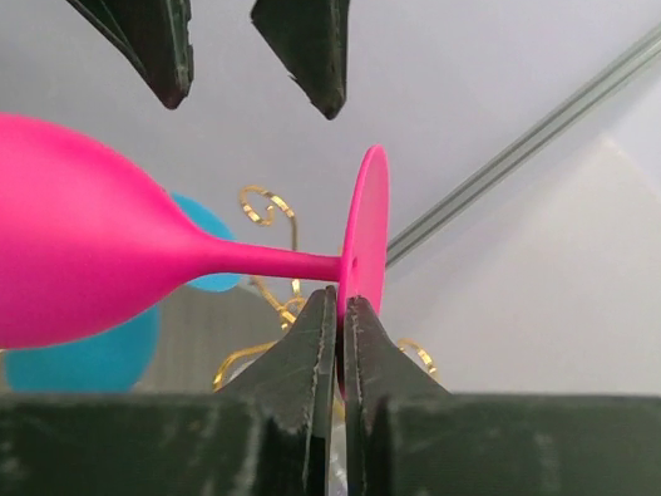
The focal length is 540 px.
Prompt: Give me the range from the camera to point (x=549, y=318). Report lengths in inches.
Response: Approximately 30.2 inches

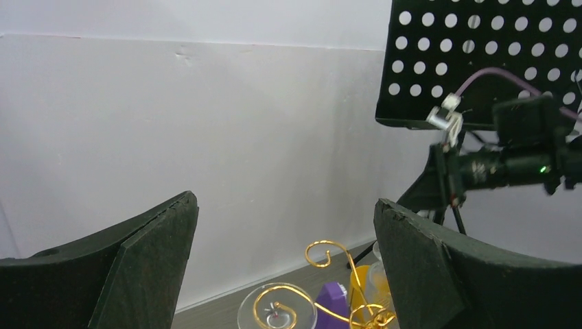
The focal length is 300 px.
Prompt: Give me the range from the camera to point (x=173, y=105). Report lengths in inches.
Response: Approximately 22.1 inches

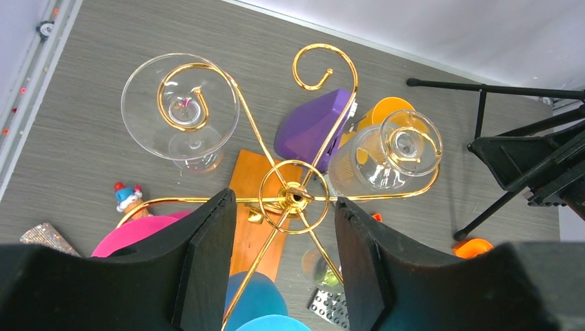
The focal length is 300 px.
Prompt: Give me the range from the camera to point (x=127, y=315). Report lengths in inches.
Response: Approximately 2.1 inches

